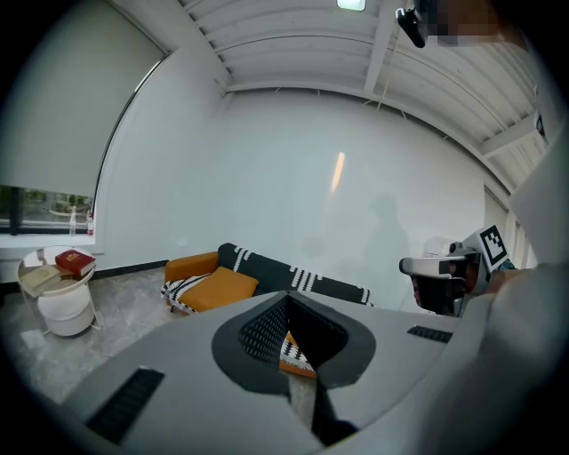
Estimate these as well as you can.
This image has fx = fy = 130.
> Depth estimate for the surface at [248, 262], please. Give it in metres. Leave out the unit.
1.264
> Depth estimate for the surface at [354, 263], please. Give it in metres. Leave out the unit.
1.138
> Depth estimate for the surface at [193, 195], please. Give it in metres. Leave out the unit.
1.526
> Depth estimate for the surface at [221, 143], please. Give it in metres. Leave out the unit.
1.479
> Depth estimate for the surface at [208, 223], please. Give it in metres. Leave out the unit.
1.464
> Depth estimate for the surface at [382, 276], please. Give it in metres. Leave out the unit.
1.073
